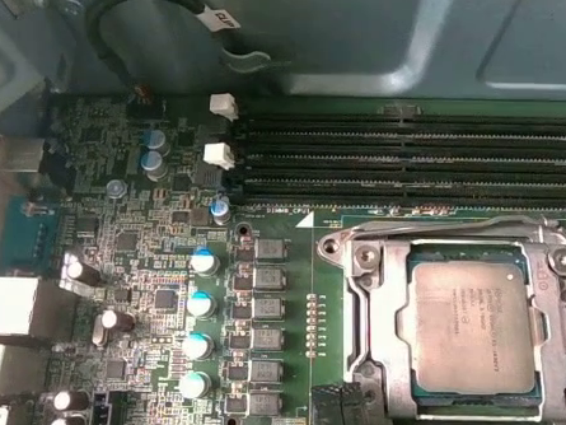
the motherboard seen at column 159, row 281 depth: 18 centimetres
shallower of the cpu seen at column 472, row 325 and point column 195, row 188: The cpu seen at column 472, row 325
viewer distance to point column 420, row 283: 17 centimetres
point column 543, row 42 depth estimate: 17 centimetres
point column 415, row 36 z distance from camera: 17 centimetres
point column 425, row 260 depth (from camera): 18 centimetres
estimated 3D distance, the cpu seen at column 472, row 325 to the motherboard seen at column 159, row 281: 11 centimetres
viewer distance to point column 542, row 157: 19 centimetres
